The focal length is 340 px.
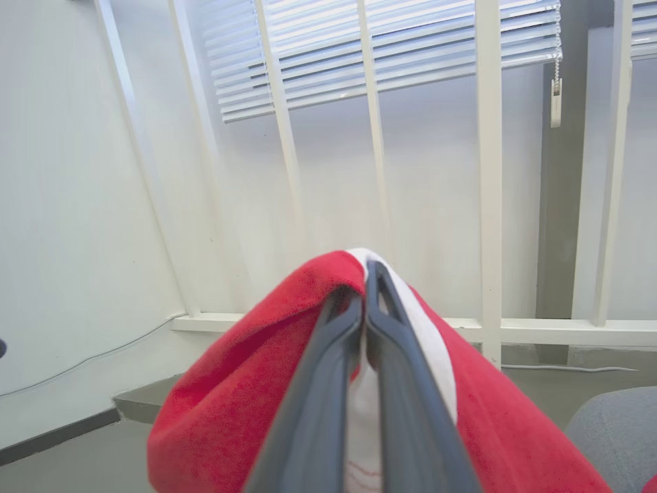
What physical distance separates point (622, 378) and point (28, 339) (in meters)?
1.470

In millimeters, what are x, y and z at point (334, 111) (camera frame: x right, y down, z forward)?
(15, -357, 890)

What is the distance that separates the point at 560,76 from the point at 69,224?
1.187 m

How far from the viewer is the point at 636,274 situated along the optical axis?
0.758m

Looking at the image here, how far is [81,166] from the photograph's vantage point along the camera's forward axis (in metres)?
0.849

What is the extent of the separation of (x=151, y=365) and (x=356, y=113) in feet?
3.074

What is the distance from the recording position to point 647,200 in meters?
0.708

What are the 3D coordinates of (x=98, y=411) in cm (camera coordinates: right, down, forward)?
(-66.4, 47.5, 98.8)

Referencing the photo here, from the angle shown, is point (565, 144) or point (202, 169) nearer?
point (565, 144)

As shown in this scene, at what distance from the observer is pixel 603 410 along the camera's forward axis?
0.382m

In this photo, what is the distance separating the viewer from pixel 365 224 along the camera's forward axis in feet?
3.170

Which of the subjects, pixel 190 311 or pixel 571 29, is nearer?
pixel 571 29

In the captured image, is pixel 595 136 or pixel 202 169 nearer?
pixel 595 136

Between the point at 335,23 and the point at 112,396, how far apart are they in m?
1.146

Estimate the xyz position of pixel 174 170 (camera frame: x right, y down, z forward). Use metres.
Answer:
(-0.413, -0.203, 0.924)

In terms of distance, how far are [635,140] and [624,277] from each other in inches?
12.87

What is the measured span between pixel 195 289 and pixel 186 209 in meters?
0.233

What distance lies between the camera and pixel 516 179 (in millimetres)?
810

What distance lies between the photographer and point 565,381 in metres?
0.746

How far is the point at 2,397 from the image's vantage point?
87.8 cm

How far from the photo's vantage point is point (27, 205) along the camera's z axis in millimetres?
820
